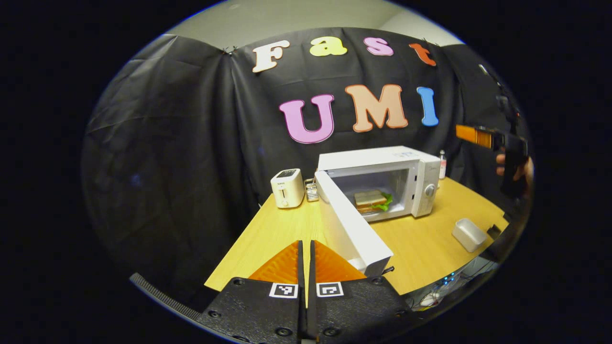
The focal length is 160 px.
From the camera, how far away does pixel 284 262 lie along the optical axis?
0.323 feet

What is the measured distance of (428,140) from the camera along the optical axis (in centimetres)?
73.0

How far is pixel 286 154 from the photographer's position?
90.7cm

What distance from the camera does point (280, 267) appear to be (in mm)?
91

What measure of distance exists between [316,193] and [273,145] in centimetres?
42.4

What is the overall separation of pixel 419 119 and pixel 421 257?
0.861m

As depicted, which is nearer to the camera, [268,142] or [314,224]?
[314,224]

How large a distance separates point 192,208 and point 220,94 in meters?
0.724

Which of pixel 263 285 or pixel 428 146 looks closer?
pixel 263 285

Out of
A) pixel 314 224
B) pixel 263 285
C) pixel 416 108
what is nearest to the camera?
pixel 263 285

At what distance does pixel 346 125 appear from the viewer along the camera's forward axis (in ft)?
2.604

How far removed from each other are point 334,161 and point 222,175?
0.579 m

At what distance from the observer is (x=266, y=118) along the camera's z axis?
0.838m

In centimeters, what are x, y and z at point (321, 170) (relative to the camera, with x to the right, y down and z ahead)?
(4.3, -1.7, 42.9)

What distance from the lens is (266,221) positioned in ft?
2.001

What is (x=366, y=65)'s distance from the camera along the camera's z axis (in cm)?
63.3

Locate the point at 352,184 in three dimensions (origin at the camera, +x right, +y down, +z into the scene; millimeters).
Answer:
(202, 43, 648)

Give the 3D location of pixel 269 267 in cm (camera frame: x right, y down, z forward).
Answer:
(-2.7, 7.5, 8.9)

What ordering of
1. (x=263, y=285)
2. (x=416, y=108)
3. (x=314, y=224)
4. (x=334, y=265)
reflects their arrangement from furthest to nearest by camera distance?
1. (x=416, y=108)
2. (x=314, y=224)
3. (x=334, y=265)
4. (x=263, y=285)

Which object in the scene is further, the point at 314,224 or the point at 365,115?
the point at 365,115

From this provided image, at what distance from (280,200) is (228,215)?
30.2cm

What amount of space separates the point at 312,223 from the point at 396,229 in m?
0.314

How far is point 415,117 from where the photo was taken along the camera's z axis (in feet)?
2.275
